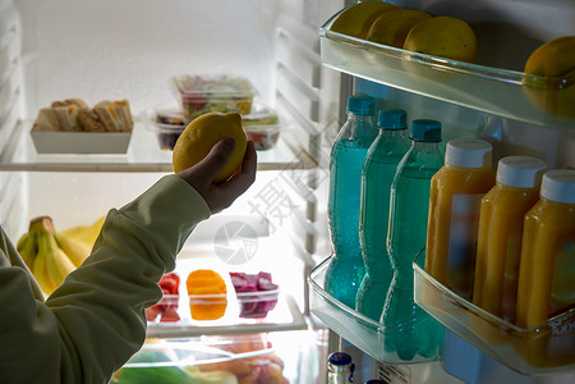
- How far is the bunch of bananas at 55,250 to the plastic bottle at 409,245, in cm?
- Approx. 68.7 cm.
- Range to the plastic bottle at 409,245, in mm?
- Approx. 1159 mm.
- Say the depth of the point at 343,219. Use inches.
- Approx. 50.4 in.
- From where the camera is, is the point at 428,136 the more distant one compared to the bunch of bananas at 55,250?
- No.
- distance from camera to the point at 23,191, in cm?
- Approx. 181.2 cm.
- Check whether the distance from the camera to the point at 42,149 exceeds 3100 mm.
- No.
